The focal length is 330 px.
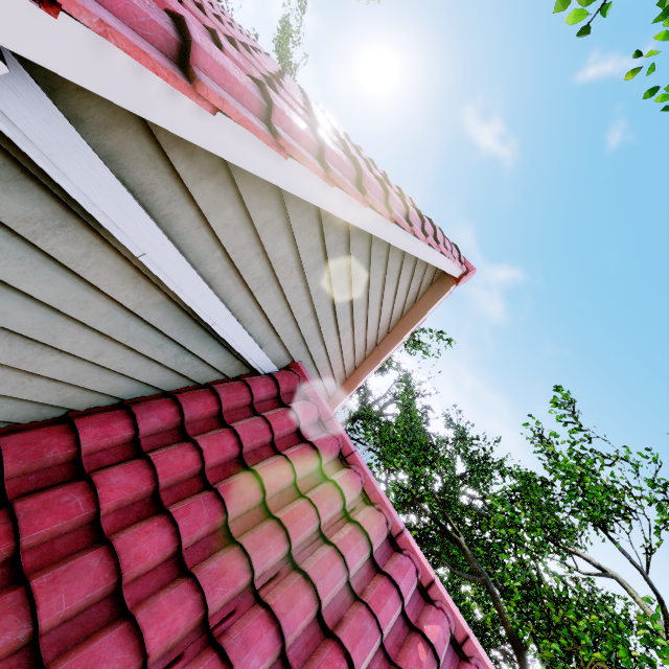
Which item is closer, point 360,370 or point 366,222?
point 366,222

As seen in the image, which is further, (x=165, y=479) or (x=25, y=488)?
(x=165, y=479)

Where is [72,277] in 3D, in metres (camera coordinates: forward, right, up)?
(1.86, -1.45, 0.32)

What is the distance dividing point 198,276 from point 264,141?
1.09 meters

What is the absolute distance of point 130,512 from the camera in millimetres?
2609

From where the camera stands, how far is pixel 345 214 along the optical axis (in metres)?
2.29

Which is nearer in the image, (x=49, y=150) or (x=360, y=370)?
(x=49, y=150)

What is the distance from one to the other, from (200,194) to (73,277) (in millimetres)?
839

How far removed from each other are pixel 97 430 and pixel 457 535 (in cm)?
851

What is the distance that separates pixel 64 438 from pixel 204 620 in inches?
68.2

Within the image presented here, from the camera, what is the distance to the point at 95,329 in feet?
7.38

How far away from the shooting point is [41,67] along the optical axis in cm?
115

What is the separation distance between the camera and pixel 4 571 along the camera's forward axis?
6.81 ft

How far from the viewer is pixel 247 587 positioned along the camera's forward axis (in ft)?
8.96

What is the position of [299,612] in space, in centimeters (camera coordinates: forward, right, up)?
(276, -29, -229)

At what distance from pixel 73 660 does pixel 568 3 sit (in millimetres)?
6690

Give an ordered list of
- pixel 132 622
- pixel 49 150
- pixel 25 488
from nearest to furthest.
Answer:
pixel 49 150 → pixel 132 622 → pixel 25 488

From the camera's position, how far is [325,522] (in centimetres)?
348

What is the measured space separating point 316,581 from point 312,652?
0.46 m

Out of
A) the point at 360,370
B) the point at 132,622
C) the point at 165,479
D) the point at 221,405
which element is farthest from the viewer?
the point at 360,370

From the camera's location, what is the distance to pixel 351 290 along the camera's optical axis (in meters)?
3.95

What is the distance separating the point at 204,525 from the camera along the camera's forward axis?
2775 mm

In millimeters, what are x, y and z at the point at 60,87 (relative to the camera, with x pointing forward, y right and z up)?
(1215, -997, 898)
